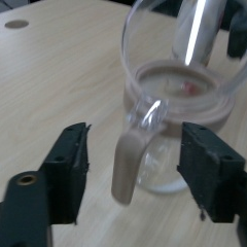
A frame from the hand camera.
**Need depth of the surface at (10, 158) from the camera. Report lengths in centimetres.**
22.6

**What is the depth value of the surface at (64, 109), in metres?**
0.282

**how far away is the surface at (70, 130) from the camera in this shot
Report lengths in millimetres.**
96

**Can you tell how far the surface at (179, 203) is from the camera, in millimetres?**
202

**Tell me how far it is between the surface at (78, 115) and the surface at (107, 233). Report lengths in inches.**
5.7

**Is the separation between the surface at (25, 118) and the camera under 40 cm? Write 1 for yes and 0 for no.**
1

